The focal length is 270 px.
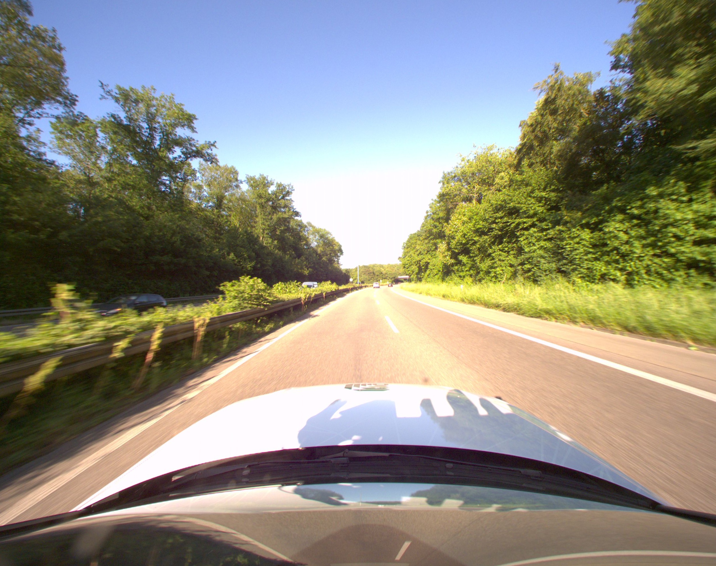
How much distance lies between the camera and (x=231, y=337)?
7145mm

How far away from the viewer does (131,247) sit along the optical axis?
23.9m

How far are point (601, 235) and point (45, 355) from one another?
1812cm

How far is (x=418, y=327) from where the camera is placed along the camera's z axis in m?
9.36

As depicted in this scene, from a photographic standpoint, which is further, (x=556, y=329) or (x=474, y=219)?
(x=474, y=219)

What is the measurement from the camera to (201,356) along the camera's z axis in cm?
533

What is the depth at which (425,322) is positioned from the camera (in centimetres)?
1073

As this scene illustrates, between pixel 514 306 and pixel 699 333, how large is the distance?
719 cm

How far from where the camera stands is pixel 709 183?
364 inches

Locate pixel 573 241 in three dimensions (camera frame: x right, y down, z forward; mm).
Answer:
(11236, -2098, 14337)

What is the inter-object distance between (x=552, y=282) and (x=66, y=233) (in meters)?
31.1

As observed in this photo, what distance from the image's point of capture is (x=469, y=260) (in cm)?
2928

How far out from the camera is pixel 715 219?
361 inches

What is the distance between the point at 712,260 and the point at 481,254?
52.5ft

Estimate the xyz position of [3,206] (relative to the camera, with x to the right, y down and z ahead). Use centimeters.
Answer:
(-2163, -446, 1612)

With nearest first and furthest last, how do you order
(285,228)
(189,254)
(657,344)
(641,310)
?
(657,344)
(641,310)
(189,254)
(285,228)

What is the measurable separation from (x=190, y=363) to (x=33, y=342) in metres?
2.03

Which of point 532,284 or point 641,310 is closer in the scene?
point 641,310

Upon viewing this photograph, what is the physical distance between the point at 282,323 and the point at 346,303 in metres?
11.2

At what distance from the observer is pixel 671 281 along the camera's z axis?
10248 millimetres

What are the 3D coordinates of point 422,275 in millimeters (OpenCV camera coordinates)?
(13299, -1174, 59645)

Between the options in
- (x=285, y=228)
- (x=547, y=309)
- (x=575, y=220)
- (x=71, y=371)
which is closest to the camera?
(x=71, y=371)

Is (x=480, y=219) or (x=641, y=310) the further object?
(x=480, y=219)
